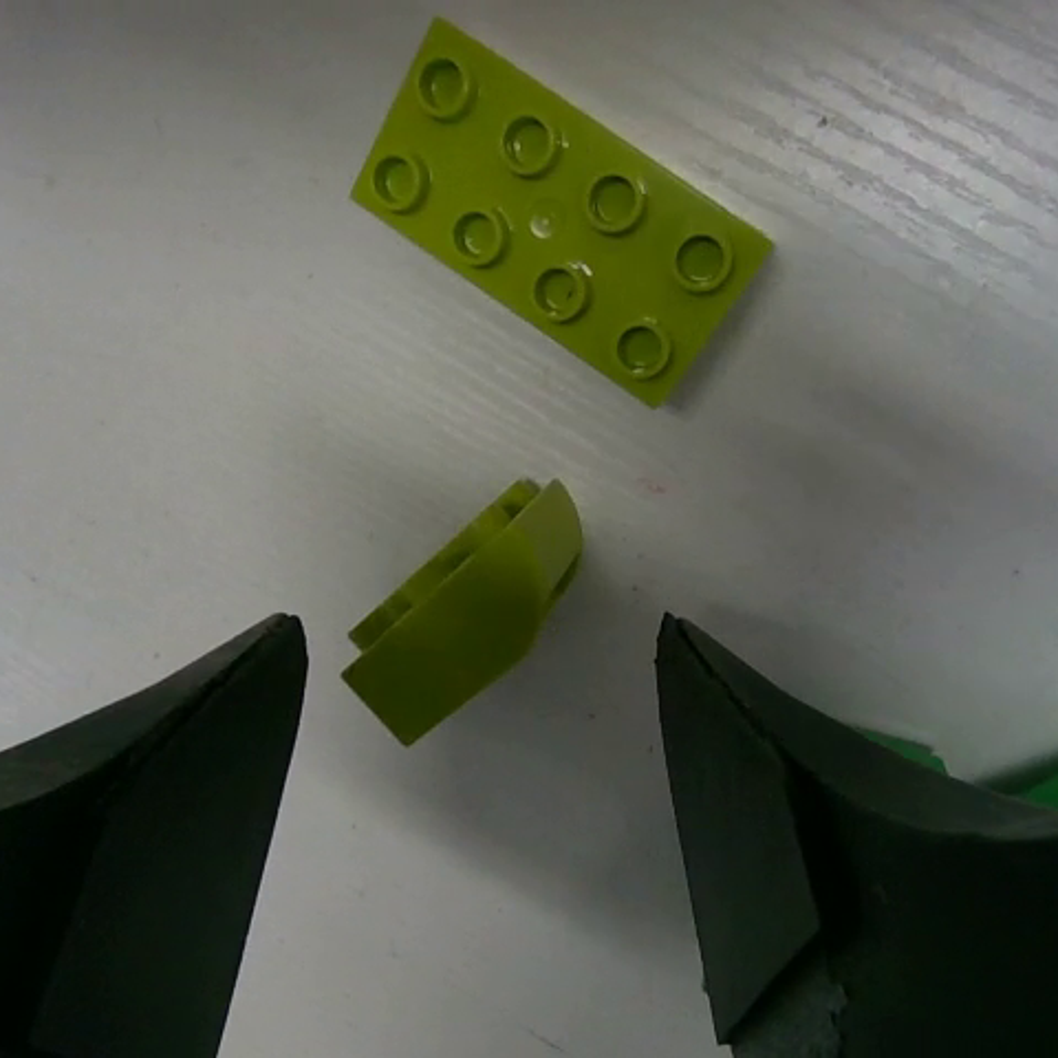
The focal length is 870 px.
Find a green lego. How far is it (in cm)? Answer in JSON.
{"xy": [488, 170], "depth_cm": 13.6}
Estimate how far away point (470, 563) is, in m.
0.15
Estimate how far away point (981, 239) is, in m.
0.14
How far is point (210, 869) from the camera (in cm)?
10.5
